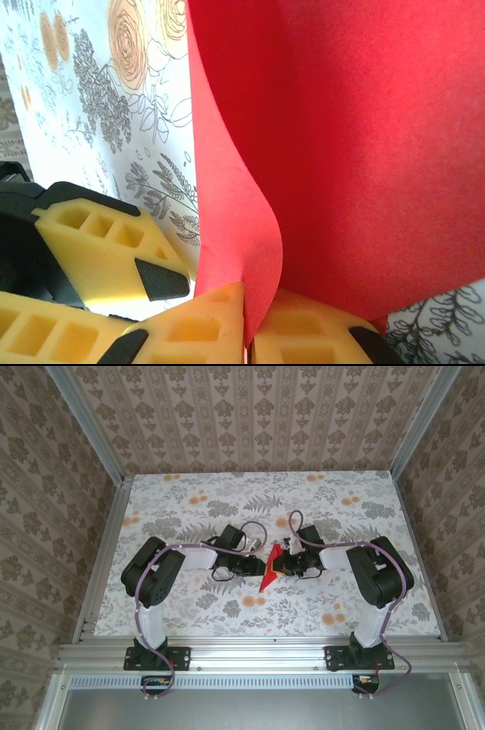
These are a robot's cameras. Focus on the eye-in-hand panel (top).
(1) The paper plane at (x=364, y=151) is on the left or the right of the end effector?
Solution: right
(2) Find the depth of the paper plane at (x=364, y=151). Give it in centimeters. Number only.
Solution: 5.6
